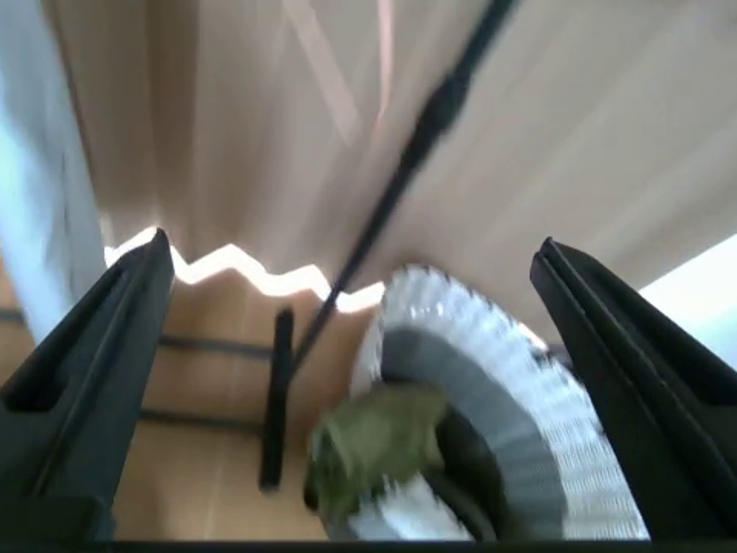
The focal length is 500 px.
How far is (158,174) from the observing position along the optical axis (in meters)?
0.846

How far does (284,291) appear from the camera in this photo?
1.092m

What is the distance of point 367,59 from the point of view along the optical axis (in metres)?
0.678

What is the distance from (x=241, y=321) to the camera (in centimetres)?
102.5

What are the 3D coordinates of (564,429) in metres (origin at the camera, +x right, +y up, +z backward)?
(0.303, -0.239, -0.803)

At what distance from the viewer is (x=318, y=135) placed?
800 millimetres

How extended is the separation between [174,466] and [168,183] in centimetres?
51.9

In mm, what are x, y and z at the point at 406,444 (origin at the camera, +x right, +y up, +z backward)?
(43, -197, -587)

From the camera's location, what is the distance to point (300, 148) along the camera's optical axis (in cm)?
82.4

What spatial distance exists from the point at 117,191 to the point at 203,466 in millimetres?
533

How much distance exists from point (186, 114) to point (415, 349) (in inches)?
21.68

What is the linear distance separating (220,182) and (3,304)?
1.537ft

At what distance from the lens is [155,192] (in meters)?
0.887

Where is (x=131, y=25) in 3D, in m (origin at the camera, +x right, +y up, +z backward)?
(-0.299, 0.318, -0.595)

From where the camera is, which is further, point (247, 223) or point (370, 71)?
point (247, 223)

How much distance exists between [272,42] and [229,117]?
0.151 metres

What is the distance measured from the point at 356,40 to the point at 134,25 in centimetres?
28.5

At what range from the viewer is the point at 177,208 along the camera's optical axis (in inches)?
36.61

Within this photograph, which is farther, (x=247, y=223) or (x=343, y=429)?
(x=247, y=223)

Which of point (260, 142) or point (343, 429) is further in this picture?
point (260, 142)

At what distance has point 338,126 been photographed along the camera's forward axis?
0.784 metres
